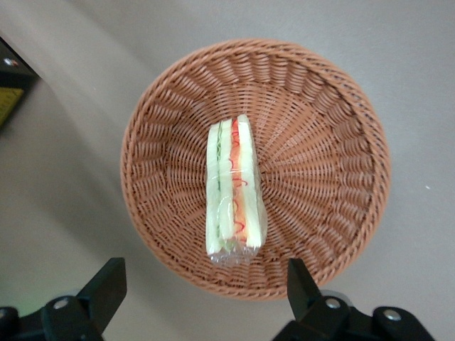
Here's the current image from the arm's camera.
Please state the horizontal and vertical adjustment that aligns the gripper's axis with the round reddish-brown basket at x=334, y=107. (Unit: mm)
It's 125 mm to the right and 100 mm up in the gripper's frame.
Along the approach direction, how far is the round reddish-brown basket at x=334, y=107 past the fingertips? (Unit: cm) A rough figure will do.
15 cm along the approach axis.
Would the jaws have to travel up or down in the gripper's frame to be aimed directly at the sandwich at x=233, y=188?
In the tool frame, the vertical direction toward the sandwich at x=233, y=188 is up.
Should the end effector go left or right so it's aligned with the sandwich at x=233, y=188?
I'd say right.
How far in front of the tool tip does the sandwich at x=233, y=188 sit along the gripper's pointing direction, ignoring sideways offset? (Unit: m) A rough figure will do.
0.11 m more.
